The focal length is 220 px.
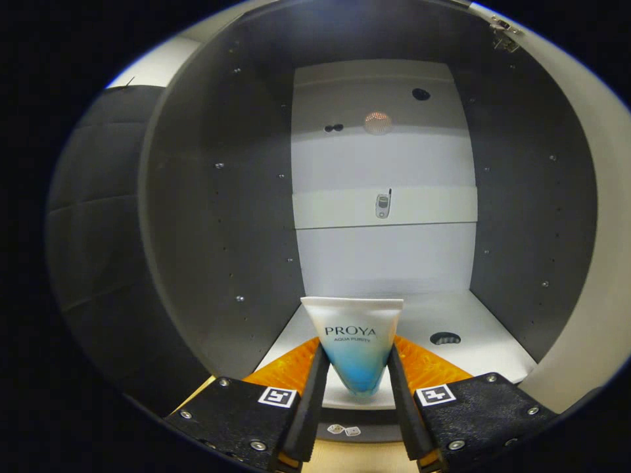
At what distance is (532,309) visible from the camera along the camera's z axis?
132 mm

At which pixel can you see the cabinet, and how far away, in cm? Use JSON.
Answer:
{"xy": [210, 217], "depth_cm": 18.7}

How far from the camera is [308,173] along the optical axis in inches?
14.34

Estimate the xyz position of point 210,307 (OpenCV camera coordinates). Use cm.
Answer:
(-10.1, 7.1, 17.2)

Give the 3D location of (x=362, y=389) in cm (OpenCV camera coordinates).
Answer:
(2.5, 12.3, 11.1)

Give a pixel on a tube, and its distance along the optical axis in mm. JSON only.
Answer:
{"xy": [355, 345], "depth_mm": 101}

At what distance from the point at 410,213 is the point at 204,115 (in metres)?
0.333

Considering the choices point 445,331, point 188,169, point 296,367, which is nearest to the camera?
point 296,367

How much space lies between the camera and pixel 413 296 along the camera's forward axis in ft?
1.139

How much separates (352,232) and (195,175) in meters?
0.267

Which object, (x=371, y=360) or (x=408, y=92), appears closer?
(x=371, y=360)

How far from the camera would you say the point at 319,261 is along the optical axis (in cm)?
38.8

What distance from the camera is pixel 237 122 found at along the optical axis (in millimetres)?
211

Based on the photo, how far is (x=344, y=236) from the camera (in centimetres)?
36.5

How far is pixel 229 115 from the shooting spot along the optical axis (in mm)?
192

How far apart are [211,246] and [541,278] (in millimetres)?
338

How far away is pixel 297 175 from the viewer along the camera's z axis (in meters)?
0.371

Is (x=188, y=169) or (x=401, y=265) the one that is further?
(x=401, y=265)

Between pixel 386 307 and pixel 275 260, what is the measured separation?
23.5 cm

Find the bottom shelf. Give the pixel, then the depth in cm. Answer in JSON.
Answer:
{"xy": [486, 341], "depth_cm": 17.9}
